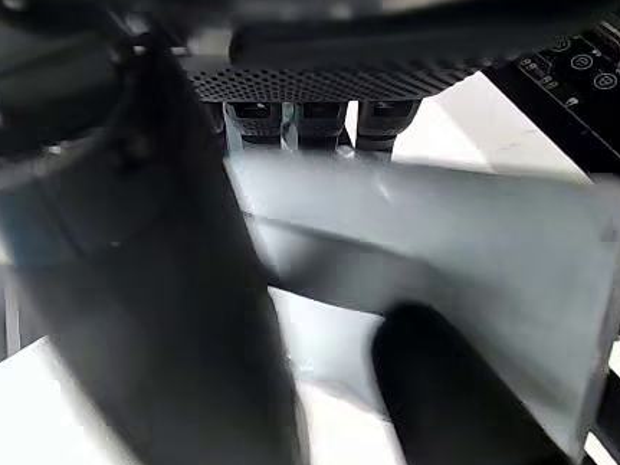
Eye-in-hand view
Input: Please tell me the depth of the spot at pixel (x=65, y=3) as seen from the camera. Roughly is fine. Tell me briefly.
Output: It's about 2 inches away.
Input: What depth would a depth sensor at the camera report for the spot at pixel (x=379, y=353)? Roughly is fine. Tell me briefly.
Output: Maybe 3 inches.
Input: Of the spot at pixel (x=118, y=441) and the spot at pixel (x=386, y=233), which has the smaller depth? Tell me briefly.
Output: The spot at pixel (x=118, y=441) is closer.
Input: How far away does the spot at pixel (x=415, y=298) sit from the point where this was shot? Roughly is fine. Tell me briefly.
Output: Maybe 3 inches.
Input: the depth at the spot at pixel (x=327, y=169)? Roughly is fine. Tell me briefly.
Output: Approximately 4 inches.
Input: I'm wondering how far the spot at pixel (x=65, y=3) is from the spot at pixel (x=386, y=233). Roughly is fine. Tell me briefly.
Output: It's about 3 inches.
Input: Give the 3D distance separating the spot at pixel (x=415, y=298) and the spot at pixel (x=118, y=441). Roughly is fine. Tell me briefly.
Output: Straight line: 2 inches.
